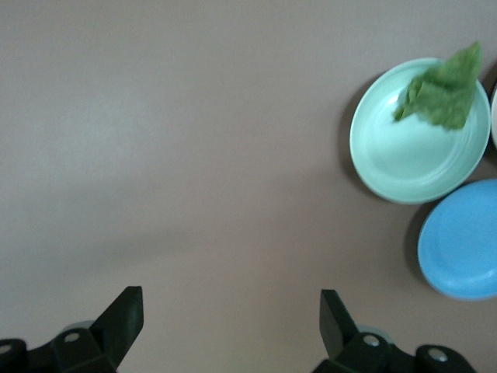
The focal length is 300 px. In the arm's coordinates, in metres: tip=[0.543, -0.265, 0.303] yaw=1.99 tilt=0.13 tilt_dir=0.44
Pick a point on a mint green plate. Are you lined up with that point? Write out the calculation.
Mint green plate: pixel (411, 161)
Going straight down, the gripper lands at: (243, 186)
Error right in the image ≈ 0.255 m
Error up in the image ≈ 0.036 m
Image right, in the arm's axes = (cos(yaw), sin(yaw)) = (cos(1.99), sin(1.99)) = (-0.407, 0.913)
Image up, in the arm's axes = (-sin(yaw), cos(yaw)) = (-0.913, -0.407)
Move = error right · image right + error up · image up = 0.255 · (-0.407, 0.913) + 0.036 · (-0.913, -0.407) = (-0.137, 0.218) m
New position = tip + move = (0.543, -0.265) + (-0.137, 0.218) = (0.406, -0.047) m
Length of the move = √((-0.137)² + 0.218²) = 0.257 m
Lined up (within 0.02 m)? 0.257 ≥ 0.02, so no
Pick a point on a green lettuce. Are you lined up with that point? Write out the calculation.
Green lettuce: pixel (440, 93)
Going straight down, the gripper lands at: (243, 186)
Error right in the image ≈ 0.272 m
Error up in the image ≈ 0.132 m
Image right, in the arm's axes = (cos(yaw), sin(yaw)) = (cos(1.99), sin(1.99)) = (-0.407, 0.913)
Image up, in the arm's axes = (-sin(yaw), cos(yaw)) = (-0.913, -0.407)
Move = error right · image right + error up · image up = 0.272 · (-0.407, 0.913) + 0.132 · (-0.913, -0.407) = (-0.231, 0.195) m
New position = tip + move = (0.543, -0.265) + (-0.231, 0.195) = (0.312, -0.070) m
Length of the move = √((-0.231)² + 0.195²) = 0.302 m
Lined up (within 0.02 m)? 0.302 ≥ 0.02, so no
